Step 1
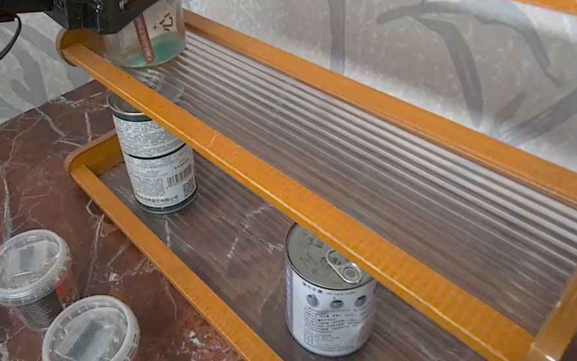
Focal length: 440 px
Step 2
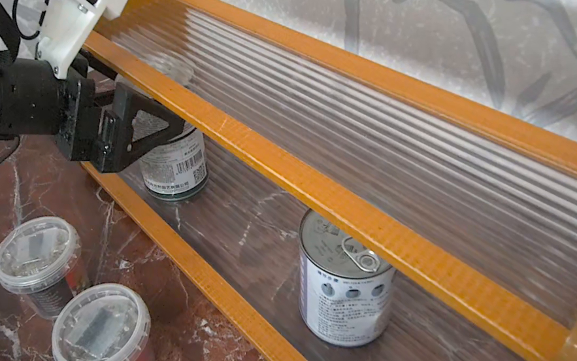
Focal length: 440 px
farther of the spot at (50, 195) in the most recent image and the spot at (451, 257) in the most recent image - The spot at (50, 195) in the most recent image
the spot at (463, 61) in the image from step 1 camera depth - 522 mm
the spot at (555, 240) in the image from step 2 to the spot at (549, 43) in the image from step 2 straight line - 288 mm
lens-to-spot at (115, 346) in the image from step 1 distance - 319 mm
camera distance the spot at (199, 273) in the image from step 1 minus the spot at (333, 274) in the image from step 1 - 115 mm
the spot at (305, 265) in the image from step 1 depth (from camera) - 324 mm
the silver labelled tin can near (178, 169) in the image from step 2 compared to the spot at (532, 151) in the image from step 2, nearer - The spot at (532, 151) in the image from step 2
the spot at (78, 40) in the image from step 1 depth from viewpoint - 455 mm
